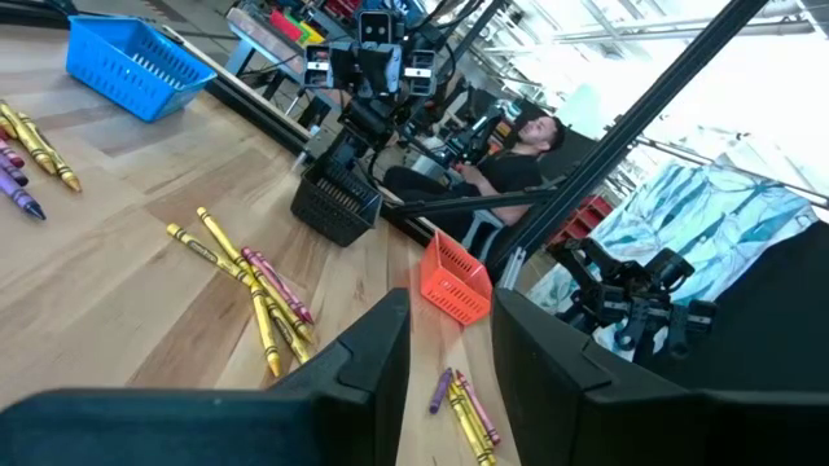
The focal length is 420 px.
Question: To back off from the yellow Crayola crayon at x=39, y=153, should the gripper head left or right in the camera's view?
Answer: Right

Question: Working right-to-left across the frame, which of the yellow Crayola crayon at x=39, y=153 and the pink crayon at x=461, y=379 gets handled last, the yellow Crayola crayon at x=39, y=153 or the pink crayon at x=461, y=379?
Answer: The yellow Crayola crayon

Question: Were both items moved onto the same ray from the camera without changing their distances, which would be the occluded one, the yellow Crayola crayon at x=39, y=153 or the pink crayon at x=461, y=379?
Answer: The pink crayon

